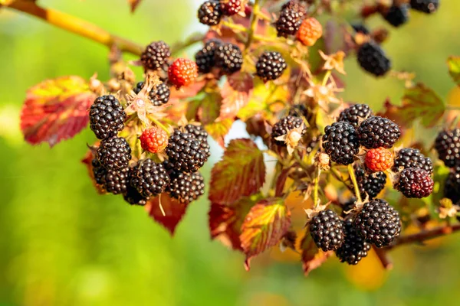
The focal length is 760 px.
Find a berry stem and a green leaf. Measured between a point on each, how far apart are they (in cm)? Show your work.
Berry stem: at (354, 183), depth ≈ 30.4 cm
Green leaf: at (264, 227), depth ≈ 32.3 cm
Offset in the image plane ≈ 4.0 cm
Depth offset = 32.3 − 30.4 = 1.9 cm
Distance = √(offset in the image plane² + depth offset²) = √(4.0² + 1.9²) = 4.4 cm
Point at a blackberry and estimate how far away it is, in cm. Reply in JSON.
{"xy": [378, 222], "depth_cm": 29.1}
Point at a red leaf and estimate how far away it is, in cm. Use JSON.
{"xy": [56, 110], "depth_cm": 35.9}
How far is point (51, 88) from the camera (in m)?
0.363
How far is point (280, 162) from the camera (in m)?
0.336
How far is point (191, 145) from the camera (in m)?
0.299
